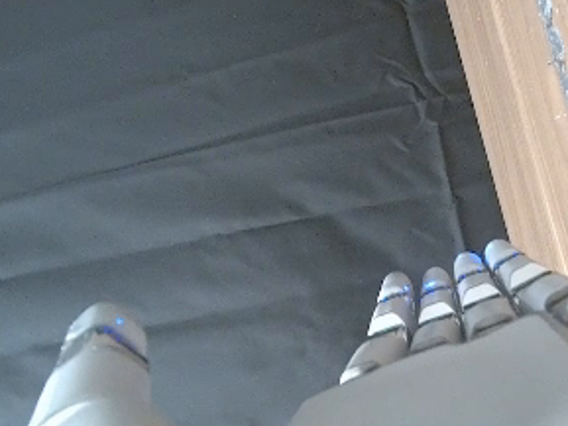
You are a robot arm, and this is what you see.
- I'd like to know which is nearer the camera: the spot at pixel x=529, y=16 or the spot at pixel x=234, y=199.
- the spot at pixel x=529, y=16
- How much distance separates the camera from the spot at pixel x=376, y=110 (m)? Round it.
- 0.53 m
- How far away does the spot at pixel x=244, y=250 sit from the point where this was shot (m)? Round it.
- 0.54 m
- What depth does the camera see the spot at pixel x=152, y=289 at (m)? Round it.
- 0.56 m
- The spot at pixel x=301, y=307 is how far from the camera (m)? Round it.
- 0.51 m
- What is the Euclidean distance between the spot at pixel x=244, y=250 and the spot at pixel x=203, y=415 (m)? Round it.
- 0.17 m
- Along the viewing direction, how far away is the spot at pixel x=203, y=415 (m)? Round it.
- 0.51 m
